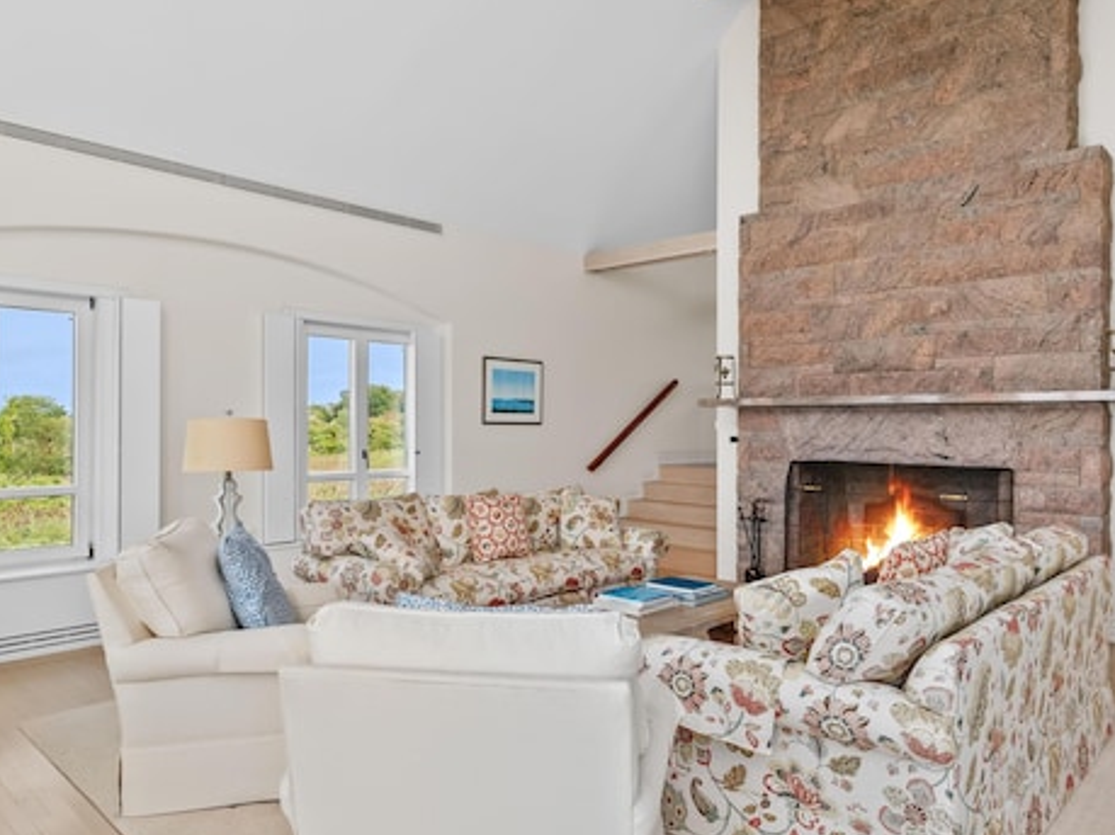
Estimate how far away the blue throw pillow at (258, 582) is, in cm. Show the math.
Endpoints: (230, 527), (283, 626)
True size ≈ 39.8 cm
Size in pixels = √((283 − 230)² + (626 − 527)²) = 112 px
Focal length ≈ 820 px
Distance from the camera = focal length × true size / size in pixels = 820 × 39.8 / 112 = 291.4 cm
